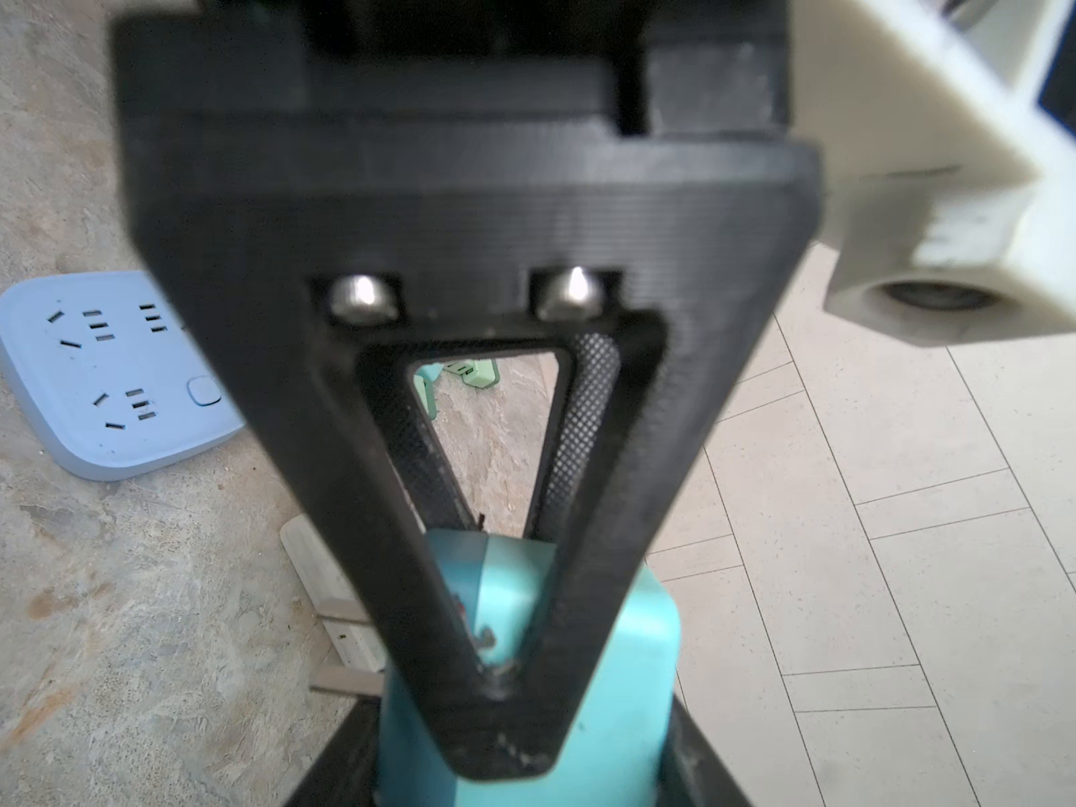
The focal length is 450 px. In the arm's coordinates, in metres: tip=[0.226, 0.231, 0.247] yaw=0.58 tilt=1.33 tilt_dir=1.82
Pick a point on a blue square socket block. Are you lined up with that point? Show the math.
Blue square socket block: at (124, 401)
Where the gripper would land if lowered vertically: (94, 760)
Error right in the image ~ -0.069 m (measured in the arm's xy plane; from this camera angle, the point appears right of the landing spot)
Error up in the image ~ 0.137 m
Image right, in the arm's axes = (cos(yaw), sin(yaw)) = (cos(0.58), sin(0.58)) = (0.836, 0.548)
Image up, in the arm's axes = (-sin(yaw), cos(yaw)) = (-0.548, 0.836)
Move = error right * image right + error up * image up = -0.069 * (0.836, 0.548) + 0.137 * (-0.548, 0.836) = (-0.133, 0.077) m
Goal = tip + move = (0.226, 0.231) + (-0.133, 0.077) = (0.093, 0.308) m
Length of the move = sqrt((-0.133)**2 + 0.077**2) = 0.154 m
Lined up (within 0.02 m)? 0.154 >= 0.02, so no
